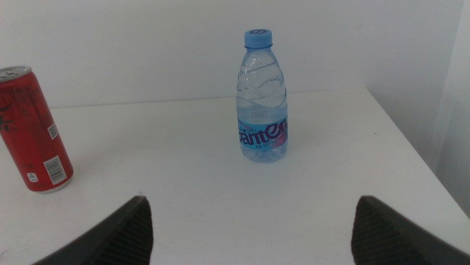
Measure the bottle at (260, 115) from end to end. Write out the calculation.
Physical size ≈ 16.4 cm
Opposite edges: (259, 29), (262, 162)
Size in the image = sqrt((262 - 259)^2 + (162 - 29)^2) = 133 px
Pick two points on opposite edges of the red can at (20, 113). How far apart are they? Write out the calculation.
Physical size ≈ 15.6 cm
Opposite edges: (3, 69), (52, 192)
Size in the image = sqrt((52 - 3)^2 + (192 - 69)^2) = 132 px
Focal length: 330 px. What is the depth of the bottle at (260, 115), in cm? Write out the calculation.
Distance = focal length * physical size / size in the image = 330 * 16.4 / 133 = 40.7 cm
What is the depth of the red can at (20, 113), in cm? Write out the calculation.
Distance = focal length * physical size / size in the image = 330 * 15.6 / 132 = 39.0 cm
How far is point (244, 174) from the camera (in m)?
0.423
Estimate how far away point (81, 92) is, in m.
0.657
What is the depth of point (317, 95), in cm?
62.1
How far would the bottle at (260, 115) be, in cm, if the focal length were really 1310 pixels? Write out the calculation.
Distance = focal length * physical size / size in the image = 1310 * 16.4 / 133 = 161.5 cm
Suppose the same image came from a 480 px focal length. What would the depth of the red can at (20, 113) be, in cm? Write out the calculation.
Distance = focal length * physical size / size in the image = 480 * 15.6 / 132 = 56.7 cm
